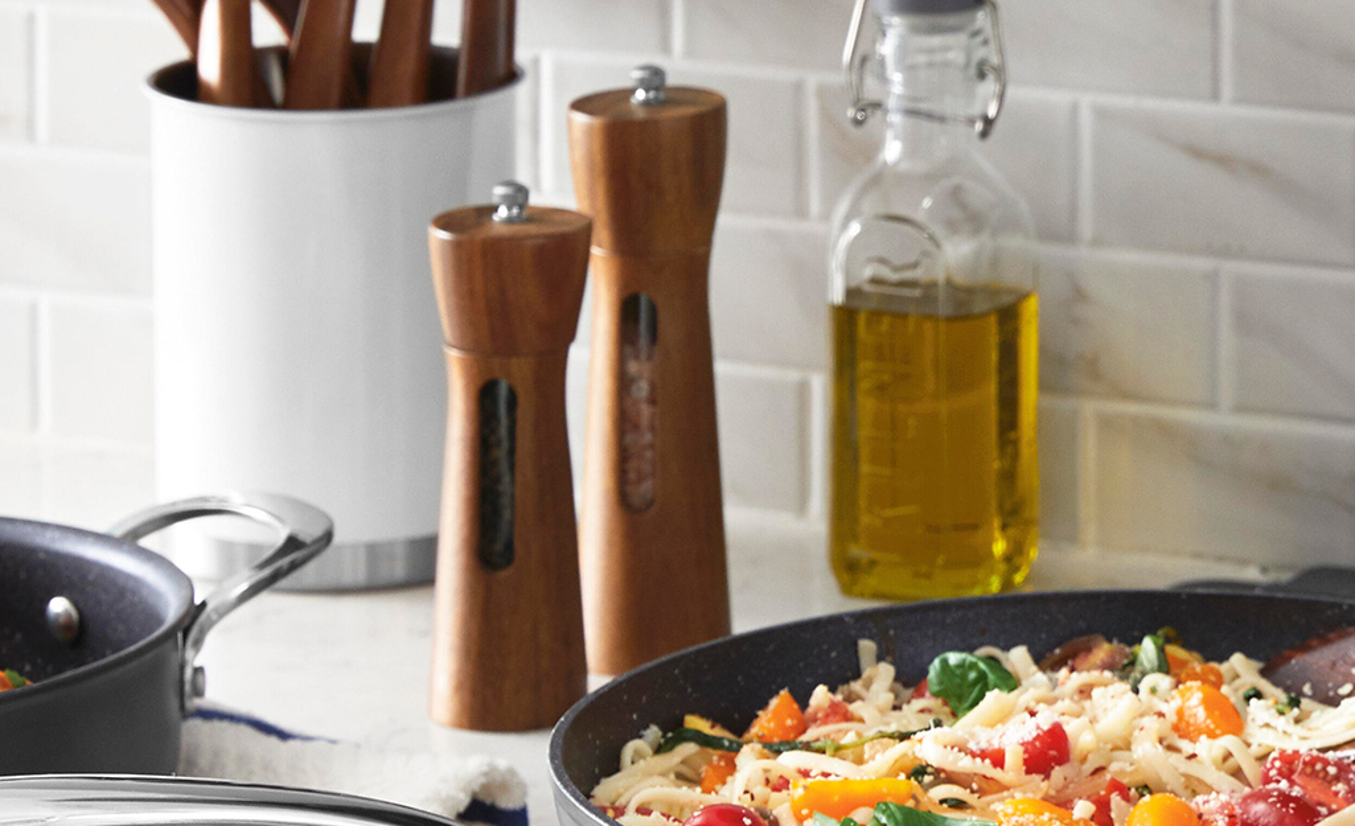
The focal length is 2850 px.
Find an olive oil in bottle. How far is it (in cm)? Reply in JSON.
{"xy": [932, 439], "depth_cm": 103.0}
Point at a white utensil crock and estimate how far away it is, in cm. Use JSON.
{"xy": [311, 315], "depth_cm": 104.3}
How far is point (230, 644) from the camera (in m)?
1.058
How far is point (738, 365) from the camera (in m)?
1.163
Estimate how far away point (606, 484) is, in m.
0.989
